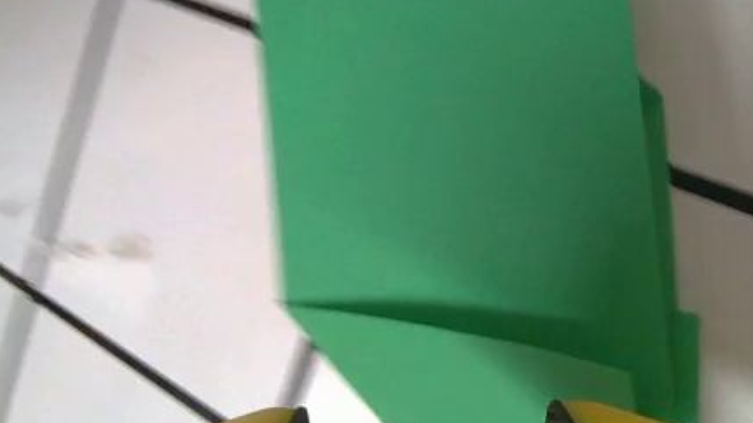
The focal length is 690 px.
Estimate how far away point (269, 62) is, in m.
0.173
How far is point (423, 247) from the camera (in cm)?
15.4
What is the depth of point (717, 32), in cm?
13.2
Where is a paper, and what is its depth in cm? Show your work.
Position in the image: (449, 142)
Edges: (278, 230), (666, 164)
Span in the image = sqrt((666 - 278)^2 + (230 - 164)^2) = 394 px
Actual span: about 9.2 cm
Distance from the camera = focal length * actual span / span in the image = 690 * 9.2 / 394 = 16.1 cm
